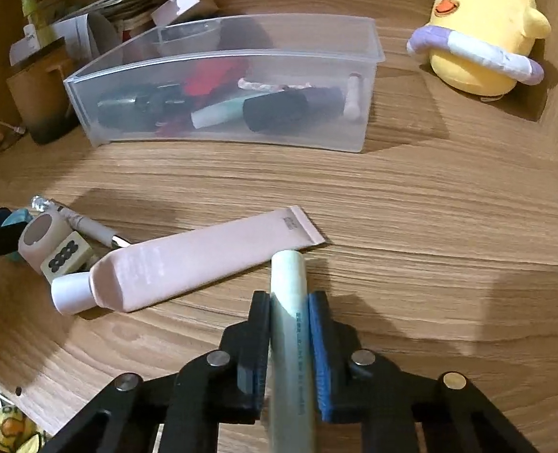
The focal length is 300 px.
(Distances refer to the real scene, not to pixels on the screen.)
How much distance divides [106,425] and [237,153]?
0.624 ft

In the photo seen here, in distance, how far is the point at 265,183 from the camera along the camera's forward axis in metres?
0.188

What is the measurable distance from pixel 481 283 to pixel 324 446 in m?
0.110

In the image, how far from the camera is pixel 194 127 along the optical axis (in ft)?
0.714

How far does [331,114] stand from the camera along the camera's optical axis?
0.604 ft

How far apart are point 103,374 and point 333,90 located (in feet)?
0.664

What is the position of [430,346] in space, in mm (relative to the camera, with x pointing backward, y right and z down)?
(-111, 66, 53)

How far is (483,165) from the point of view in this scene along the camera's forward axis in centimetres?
18.9

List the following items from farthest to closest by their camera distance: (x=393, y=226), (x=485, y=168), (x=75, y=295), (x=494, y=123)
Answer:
(x=494, y=123), (x=485, y=168), (x=393, y=226), (x=75, y=295)

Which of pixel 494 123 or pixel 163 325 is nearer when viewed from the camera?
pixel 163 325

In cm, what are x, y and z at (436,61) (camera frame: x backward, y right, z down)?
(-25.8, 17.2, -18.2)

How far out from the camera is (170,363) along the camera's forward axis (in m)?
0.115

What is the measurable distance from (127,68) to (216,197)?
124 millimetres

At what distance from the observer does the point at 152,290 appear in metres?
0.134

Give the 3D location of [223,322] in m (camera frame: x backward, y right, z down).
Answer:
(-0.128, -0.025, 0.043)

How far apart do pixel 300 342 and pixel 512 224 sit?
0.519ft

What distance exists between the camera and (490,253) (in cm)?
13.8

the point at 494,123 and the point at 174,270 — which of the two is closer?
the point at 174,270

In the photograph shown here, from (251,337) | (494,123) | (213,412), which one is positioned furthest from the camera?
(494,123)

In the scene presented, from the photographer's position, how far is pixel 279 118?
0.195 meters

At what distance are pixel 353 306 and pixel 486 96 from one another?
0.302 metres

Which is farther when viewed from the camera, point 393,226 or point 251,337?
point 393,226

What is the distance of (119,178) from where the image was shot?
0.209 metres
